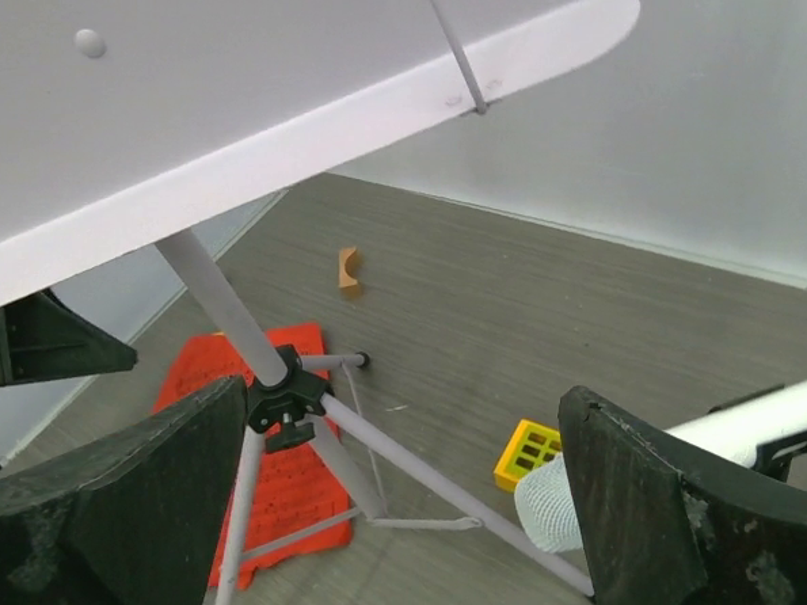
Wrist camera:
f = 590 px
left or right of the gripper, the white microphone near <777, 423>?
[1] right
[2] left
-> 1
Forward gap along the gripper's pointing direction between gripper tips and the white microphone near <777, 423>?
[1] 0.020 m
[2] 0.078 m
[3] 0.154 m
[4] 0.039 m
-> 2
